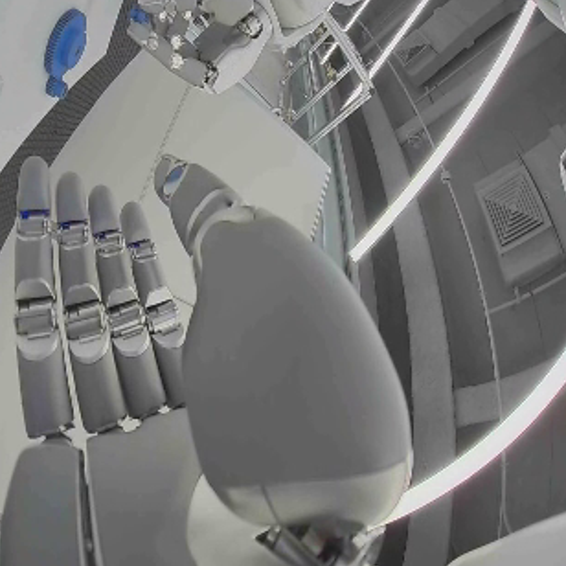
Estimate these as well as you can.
In this image, the depth of pixel x=4, y=138 is roughly 0.11 m.
The z-distance from the camera to pixel x=122, y=175 is 0.92 m.
The distance between the camera and pixel x=408, y=247 comes out to 2.47 m.
